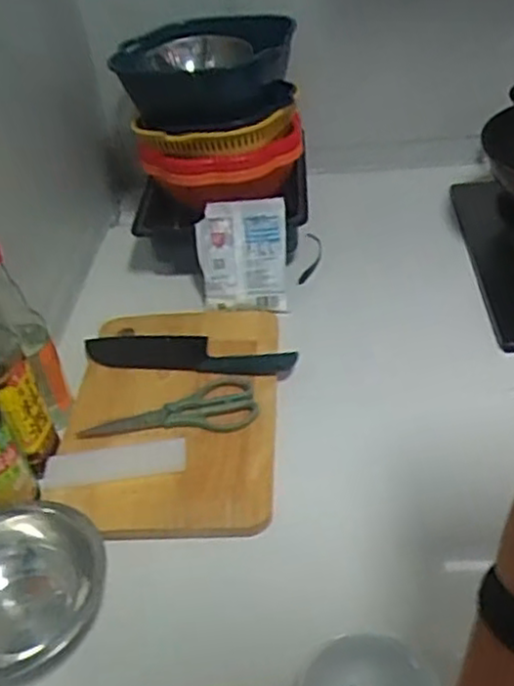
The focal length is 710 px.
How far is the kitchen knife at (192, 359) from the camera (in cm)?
90.2
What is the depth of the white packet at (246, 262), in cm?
98.1
